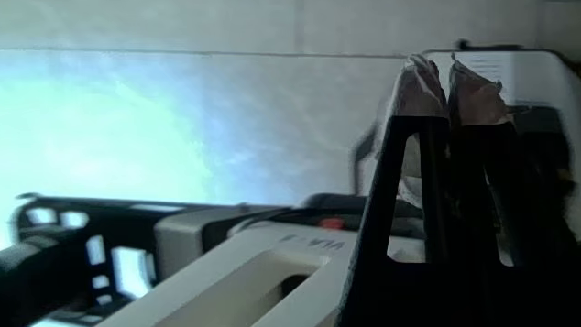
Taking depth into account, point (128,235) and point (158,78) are 4.1 feet apart.
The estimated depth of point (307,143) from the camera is 5.3 feet.
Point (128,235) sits 2.1 feet from the camera.
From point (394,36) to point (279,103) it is 1.3 feet.
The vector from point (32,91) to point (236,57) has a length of 2.9 feet.
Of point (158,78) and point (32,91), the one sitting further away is point (32,91).
